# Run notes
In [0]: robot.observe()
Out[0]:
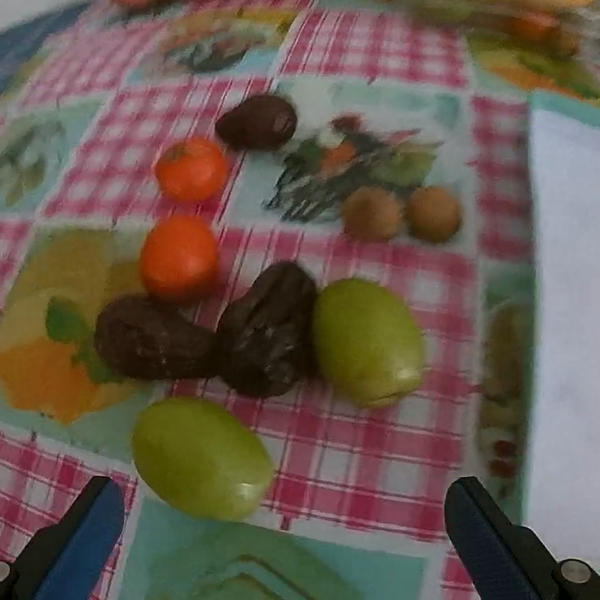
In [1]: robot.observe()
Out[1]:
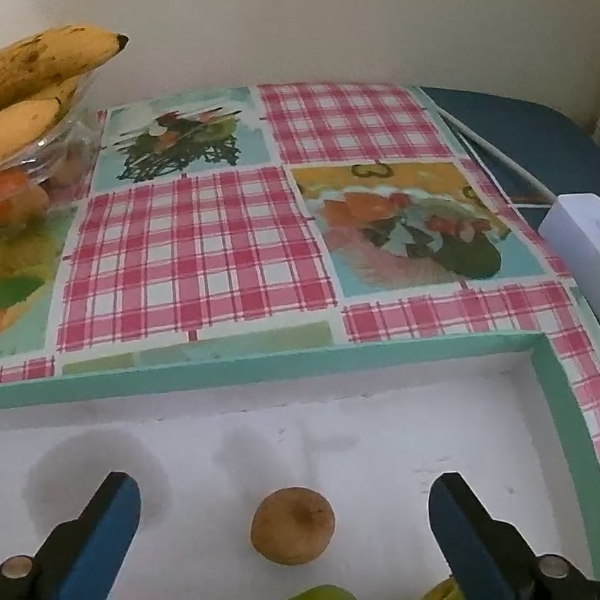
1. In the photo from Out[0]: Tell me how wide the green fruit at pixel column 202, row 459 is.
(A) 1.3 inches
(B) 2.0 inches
B
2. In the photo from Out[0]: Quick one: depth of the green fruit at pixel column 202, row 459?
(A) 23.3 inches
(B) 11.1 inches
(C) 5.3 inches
C
